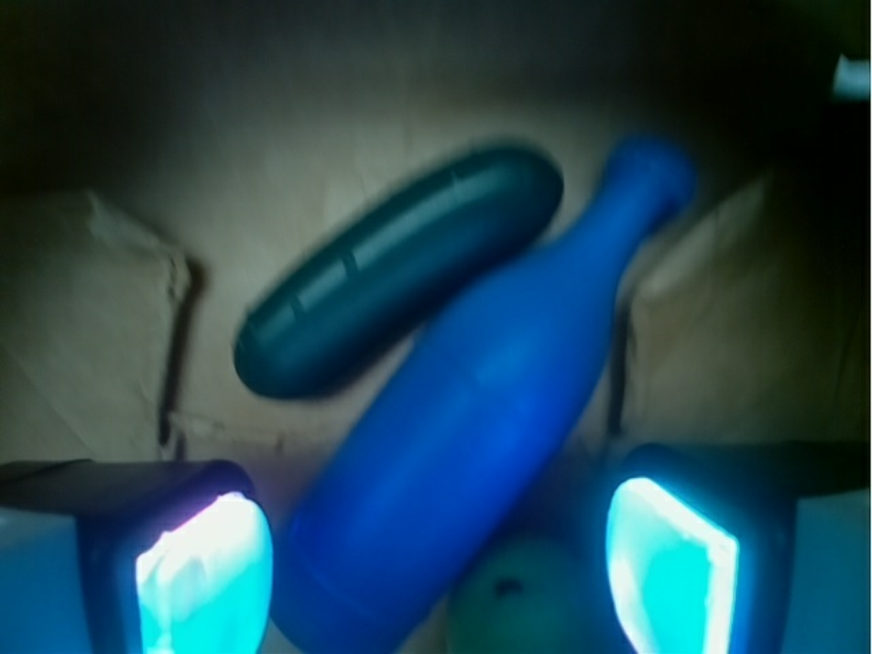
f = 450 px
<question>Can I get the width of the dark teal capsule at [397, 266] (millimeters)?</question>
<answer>About 22 millimeters, judging by the image.</answer>
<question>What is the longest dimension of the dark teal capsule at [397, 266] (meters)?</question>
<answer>Around 0.071 meters, longest side.</answer>
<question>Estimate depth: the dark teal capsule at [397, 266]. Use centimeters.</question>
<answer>Maybe 8.1 centimeters.</answer>
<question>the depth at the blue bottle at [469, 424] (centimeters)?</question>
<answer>Close to 7.4 centimeters.</answer>
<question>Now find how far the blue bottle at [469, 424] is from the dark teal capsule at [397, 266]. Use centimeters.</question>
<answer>Roughly 3.0 centimeters in a straight line.</answer>
